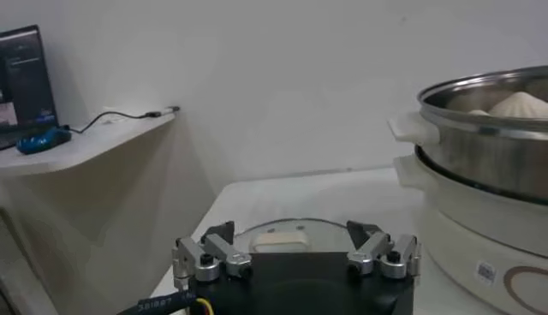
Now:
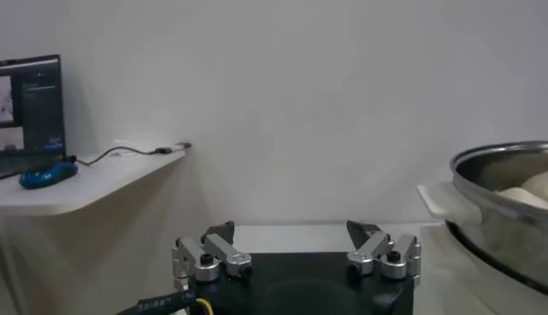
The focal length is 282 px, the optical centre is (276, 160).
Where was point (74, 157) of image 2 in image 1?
[66, 126]
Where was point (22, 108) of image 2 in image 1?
[8, 82]
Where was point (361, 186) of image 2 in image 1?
[346, 136]
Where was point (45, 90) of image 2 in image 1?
[29, 62]
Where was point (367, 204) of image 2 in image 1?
[353, 153]
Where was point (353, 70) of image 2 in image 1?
[331, 20]
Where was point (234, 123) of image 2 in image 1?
[219, 83]
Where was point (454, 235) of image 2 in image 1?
[420, 160]
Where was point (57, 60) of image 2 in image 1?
[36, 31]
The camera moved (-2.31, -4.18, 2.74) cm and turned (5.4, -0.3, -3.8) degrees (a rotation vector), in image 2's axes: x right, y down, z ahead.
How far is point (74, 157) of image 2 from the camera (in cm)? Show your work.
In image 1: (66, 126)
Lens distortion: small
Without the rotation = (66, 126) rotated by (-5.4, 0.3, 3.8) degrees = (72, 139)
Shift in y = 139 - 157 = -18 px
Pixels from centre = 139 - 160 = -21 px
Depth = (focal length · move down - pixels from centre · move ahead) / shift = (282 · (-4.18) - (-21) · 2.74) / (-18) = (-1178.76 - (-57.54)) / (-18) = -1121.22 / (-18) = 62.3 cm
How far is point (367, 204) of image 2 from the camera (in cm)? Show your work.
In image 1: (353, 153)
Lens distortion: small
Without the rotation = (353, 153) rotated by (-5.4, 0.3, 3.8) degrees = (354, 185)
Shift in y = 185 - 204 = -19 px
Pixels from centre = 185 - 160 = 25 px
Depth = (focal length · move down - pixels from centre · move ahead) / shift = (282 · (-4.18) - 25 · 2.74) / (-19) = (-1178.76 - 68.5) / (-19) = -1247.26 / (-19) = 65.6 cm
